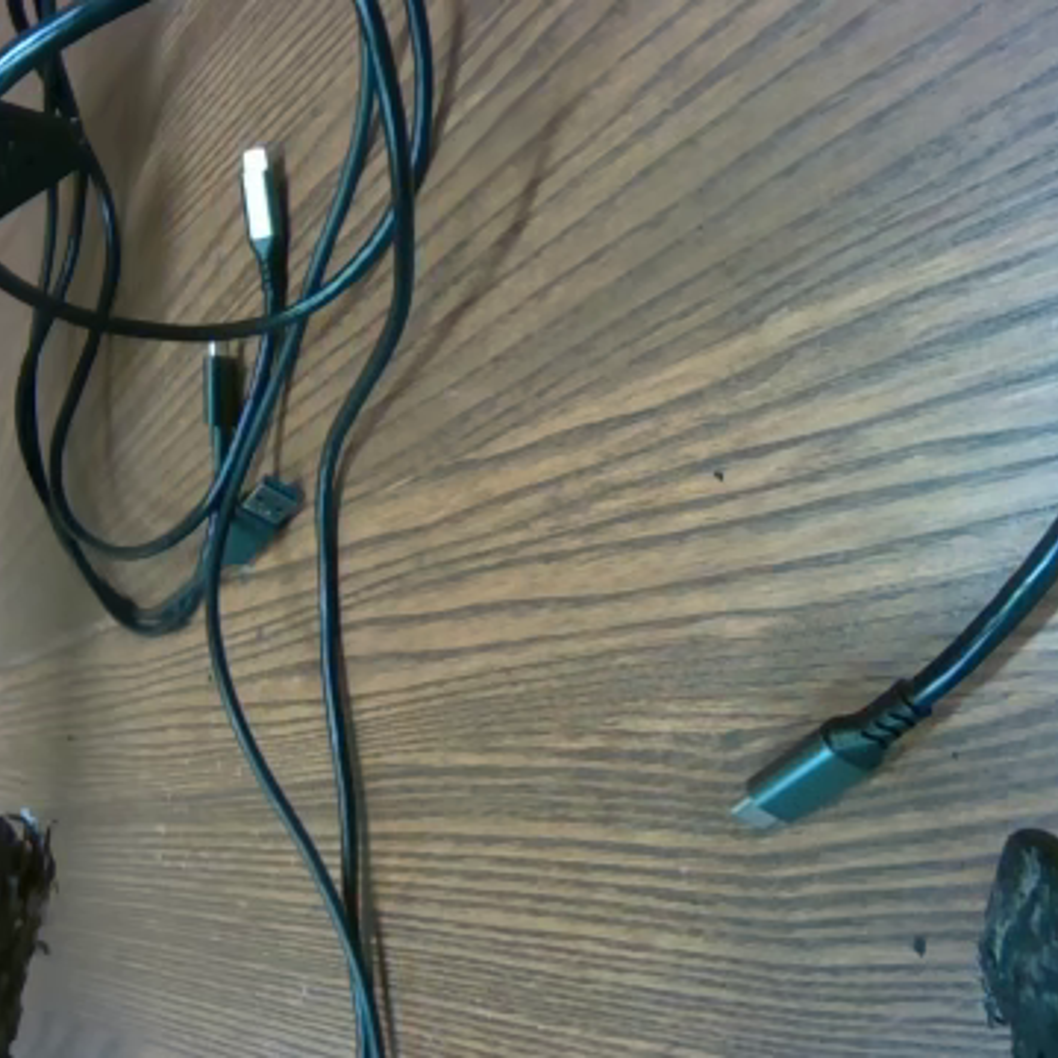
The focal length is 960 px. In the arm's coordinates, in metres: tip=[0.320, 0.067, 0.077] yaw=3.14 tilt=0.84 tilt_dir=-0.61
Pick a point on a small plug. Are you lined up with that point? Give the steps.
Small plug: at (836, 759)
Where the gripper would land, going straight down: (879, 742)
Offset right in the image ≈ -0.007 m
Offset up in the image ≈ -0.004 m
Image right, in the arm's axes = (cos(yaw), sin(yaw)) = (cos(3.14), sin(3.14)) = (-1.000, 0.002)
Image up, in the arm's axes = (-sin(yaw), cos(yaw)) = (-0.002, -1.000)
Move = offset right × image right + offset up × image up = -0.007 × (-1.000, 0.002) + (-0.004) × (-0.002, -1.000) = (0.007, 0.004) m
New position = tip + move = (0.320, 0.067) + (0.007, 0.004) = (0.327, 0.071) m
Length of the move = √(0.007² + 0.004²) = 0.008 m
Lined up (within 0.02 m)? 0.008 < 0.02, so yes
